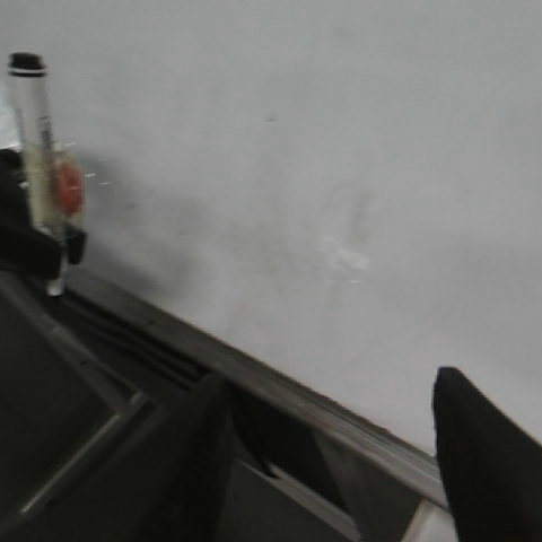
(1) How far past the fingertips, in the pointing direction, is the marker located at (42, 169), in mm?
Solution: 171 mm
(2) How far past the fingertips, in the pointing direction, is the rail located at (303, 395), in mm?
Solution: 174 mm
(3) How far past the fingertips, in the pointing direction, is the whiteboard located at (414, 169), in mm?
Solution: 182 mm
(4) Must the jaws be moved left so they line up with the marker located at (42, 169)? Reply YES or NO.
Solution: YES
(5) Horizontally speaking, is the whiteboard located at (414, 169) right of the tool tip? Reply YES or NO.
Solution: YES
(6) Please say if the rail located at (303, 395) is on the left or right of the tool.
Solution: left
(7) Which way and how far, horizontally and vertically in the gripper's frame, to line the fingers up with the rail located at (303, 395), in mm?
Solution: left: 13 mm and down: 116 mm
